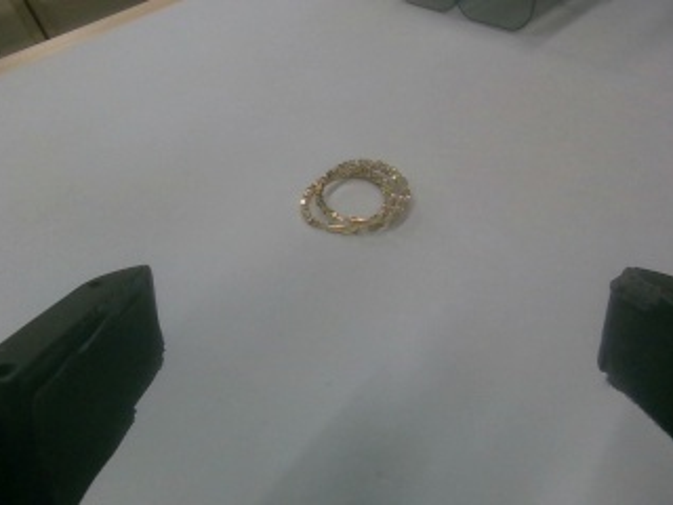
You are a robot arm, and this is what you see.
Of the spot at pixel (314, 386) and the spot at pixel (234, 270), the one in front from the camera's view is the spot at pixel (314, 386).
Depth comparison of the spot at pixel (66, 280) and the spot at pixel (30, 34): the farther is the spot at pixel (30, 34).
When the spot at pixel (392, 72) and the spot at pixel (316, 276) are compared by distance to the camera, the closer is the spot at pixel (316, 276).
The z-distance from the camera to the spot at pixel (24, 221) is 0.231 meters.
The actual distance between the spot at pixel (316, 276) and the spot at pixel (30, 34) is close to 1.505 meters.
